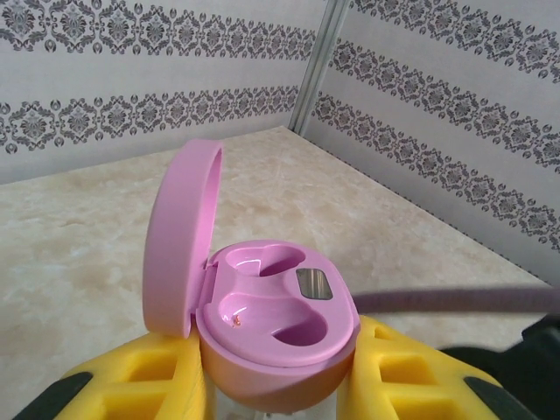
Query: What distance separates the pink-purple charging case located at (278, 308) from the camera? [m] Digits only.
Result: 0.088
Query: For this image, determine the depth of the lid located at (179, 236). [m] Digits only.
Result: 0.062
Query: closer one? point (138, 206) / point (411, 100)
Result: point (138, 206)
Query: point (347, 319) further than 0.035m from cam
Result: yes
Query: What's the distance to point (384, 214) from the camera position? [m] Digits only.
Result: 0.685
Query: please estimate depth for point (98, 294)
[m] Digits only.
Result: 0.369
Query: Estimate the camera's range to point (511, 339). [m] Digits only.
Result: 0.491
